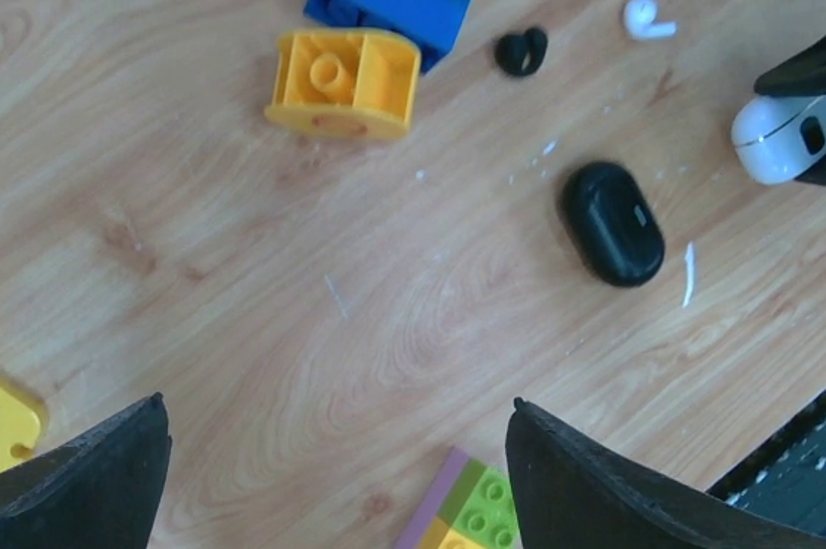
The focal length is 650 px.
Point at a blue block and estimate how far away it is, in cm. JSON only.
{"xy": [412, 3], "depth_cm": 26.8}
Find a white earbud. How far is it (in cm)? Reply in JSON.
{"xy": [644, 28], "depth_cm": 32.3}
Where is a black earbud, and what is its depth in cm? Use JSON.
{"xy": [522, 48], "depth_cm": 30.3}
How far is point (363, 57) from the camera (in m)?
0.248
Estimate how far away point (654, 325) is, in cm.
34.5
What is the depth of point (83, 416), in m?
0.284
